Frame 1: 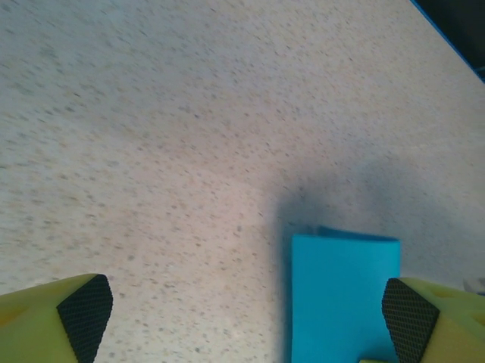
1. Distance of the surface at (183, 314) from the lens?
Looks like 9.3 in.
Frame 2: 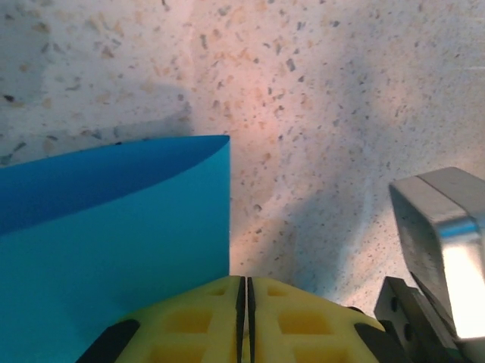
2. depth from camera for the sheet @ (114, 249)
About 2.6 in from the camera.
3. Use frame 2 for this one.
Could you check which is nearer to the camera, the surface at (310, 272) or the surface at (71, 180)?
The surface at (71, 180) is nearer the lens.
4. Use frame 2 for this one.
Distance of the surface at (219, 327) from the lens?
2.4 in, roughly.
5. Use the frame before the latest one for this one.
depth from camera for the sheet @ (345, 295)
Somewhere near 9.7 in.
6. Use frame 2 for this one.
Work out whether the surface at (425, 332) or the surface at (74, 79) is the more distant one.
The surface at (425, 332) is farther.
